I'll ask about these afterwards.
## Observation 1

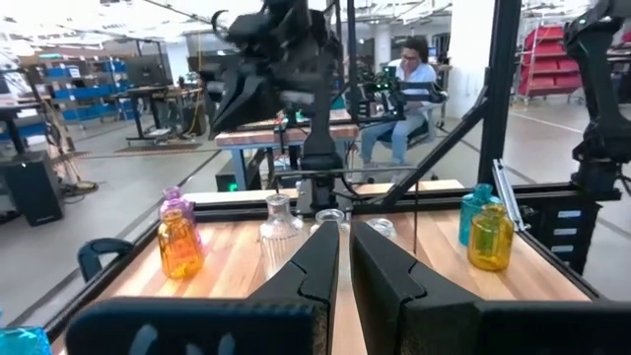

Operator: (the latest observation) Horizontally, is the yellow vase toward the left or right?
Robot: Right
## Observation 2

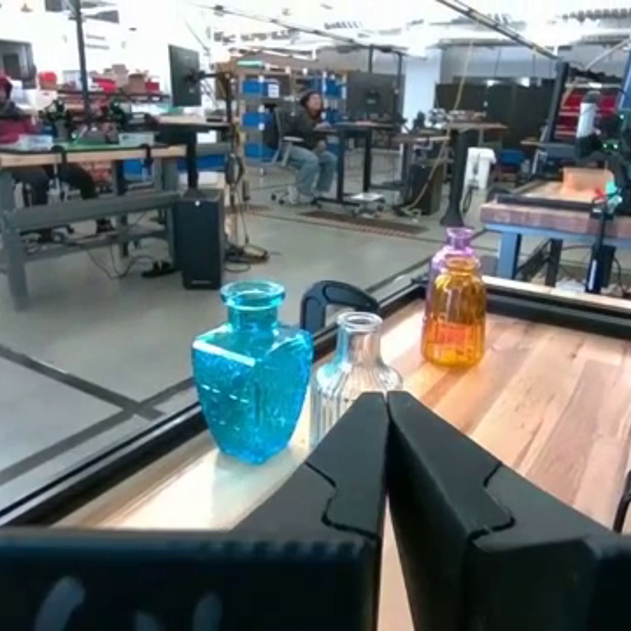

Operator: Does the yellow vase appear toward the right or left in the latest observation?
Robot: Right
